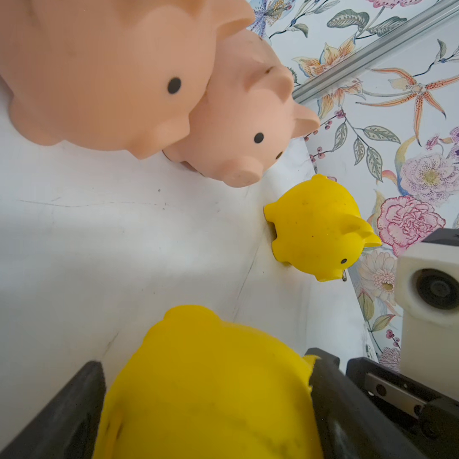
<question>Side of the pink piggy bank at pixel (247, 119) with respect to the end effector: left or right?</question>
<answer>right</answer>
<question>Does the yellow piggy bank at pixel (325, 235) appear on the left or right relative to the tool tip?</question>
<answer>right</answer>
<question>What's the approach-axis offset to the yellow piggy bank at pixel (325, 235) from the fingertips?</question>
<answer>206mm</answer>
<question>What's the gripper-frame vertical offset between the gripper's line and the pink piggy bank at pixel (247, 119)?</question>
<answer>57mm up</answer>
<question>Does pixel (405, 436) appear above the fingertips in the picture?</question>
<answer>no</answer>
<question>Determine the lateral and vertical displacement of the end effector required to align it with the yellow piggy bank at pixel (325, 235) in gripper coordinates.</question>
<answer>128mm right, 68mm down</answer>
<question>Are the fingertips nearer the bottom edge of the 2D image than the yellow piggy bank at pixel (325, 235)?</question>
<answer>yes</answer>
